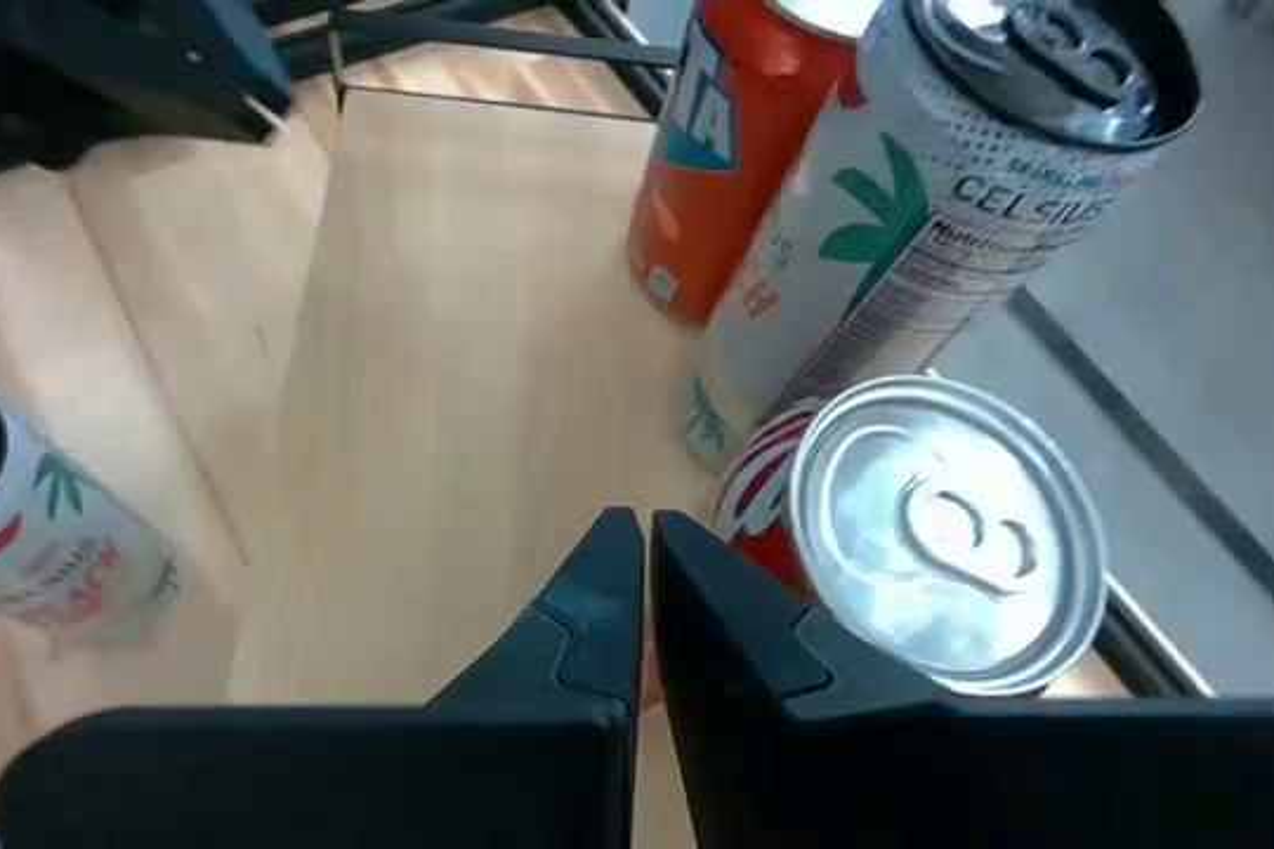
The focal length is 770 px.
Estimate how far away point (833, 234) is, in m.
0.155
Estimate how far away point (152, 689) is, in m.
0.334
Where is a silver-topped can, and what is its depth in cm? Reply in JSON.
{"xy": [1020, 104], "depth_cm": 12.0}
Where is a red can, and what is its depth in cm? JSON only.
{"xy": [767, 50], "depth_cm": 18.2}
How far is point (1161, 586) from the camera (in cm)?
138.1
